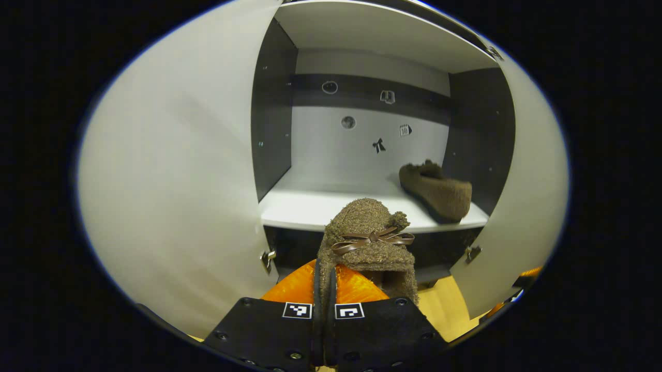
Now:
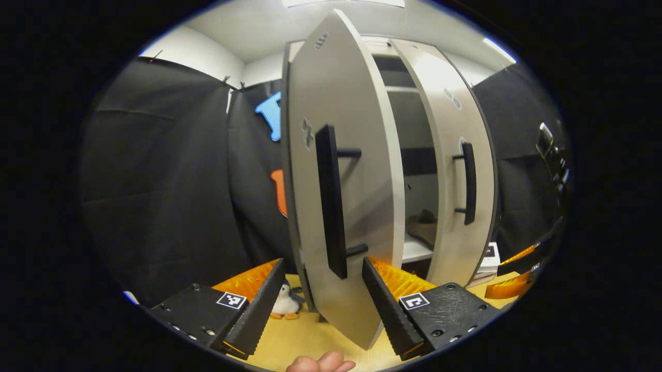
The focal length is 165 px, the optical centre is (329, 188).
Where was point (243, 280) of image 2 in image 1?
moved
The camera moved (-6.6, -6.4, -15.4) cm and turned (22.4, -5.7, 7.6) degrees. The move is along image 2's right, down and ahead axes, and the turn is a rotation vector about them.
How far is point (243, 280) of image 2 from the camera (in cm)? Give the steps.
In image 1: it moved, so can't triangulate
Estimated depth ≈ 8.5 cm
